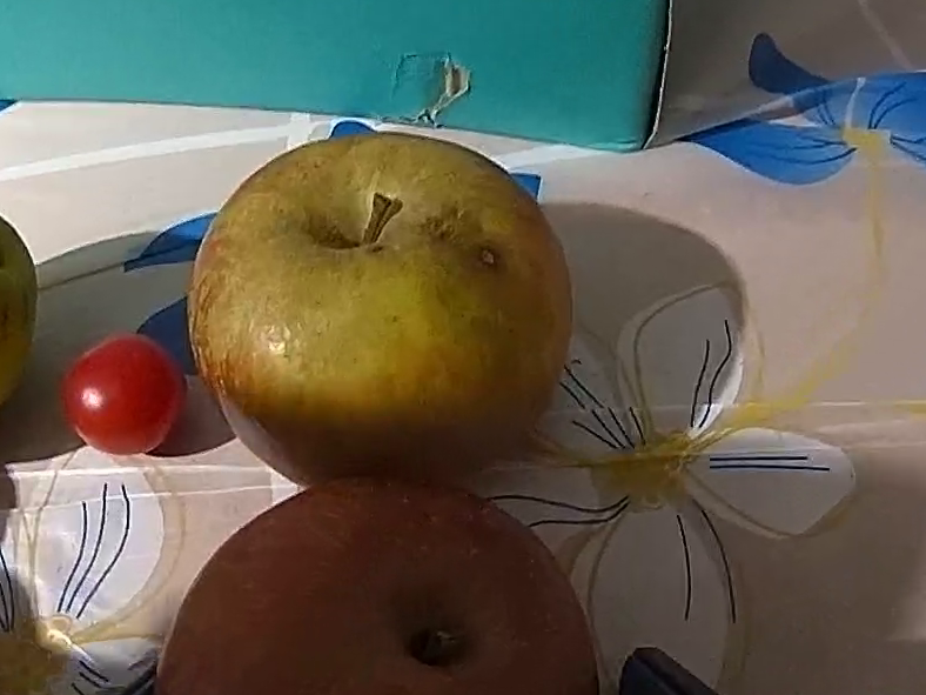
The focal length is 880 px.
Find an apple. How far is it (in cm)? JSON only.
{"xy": [380, 292], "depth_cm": 13.6}
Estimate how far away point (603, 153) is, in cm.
21.9
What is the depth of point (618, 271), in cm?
20.2
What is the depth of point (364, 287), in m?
0.136
